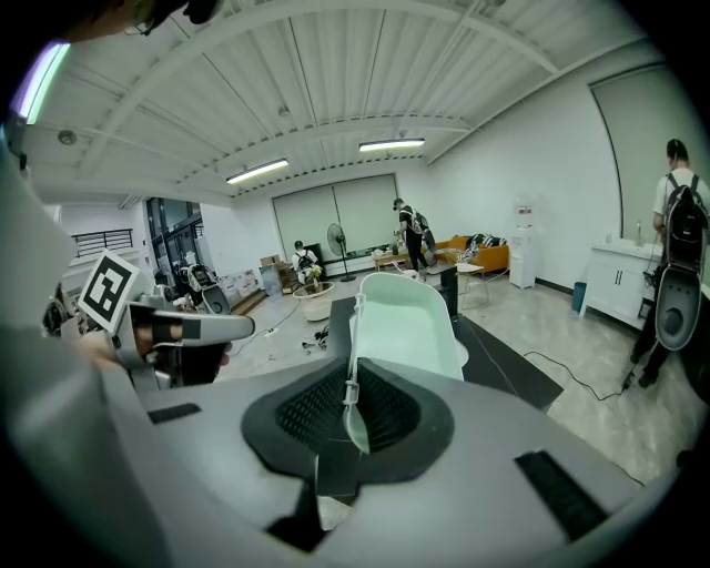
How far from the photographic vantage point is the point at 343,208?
4415 mm

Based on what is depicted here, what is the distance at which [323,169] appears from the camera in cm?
393.6

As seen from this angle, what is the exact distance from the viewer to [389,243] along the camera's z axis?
467.8 centimetres

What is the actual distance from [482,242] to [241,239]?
5965 millimetres

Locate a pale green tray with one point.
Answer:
(405,323)

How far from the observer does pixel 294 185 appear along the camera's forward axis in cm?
409.0

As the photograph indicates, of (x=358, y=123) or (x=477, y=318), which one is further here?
(x=358, y=123)

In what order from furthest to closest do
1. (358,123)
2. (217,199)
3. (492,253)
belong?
(217,199), (492,253), (358,123)

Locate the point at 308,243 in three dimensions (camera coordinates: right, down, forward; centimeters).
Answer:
(-126.4, -95.6, 454.4)

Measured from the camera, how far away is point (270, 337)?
2.069m

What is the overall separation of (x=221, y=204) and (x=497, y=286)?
20.860 ft

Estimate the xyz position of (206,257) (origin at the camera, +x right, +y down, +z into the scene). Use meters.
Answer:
(-4.928, -0.656, 4.512)

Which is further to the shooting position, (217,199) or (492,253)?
(217,199)

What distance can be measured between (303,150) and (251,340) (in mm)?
3466

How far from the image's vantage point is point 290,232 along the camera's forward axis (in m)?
4.470

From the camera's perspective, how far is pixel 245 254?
14.607 feet

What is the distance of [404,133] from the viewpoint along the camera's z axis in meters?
2.626

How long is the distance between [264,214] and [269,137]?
8.485 feet
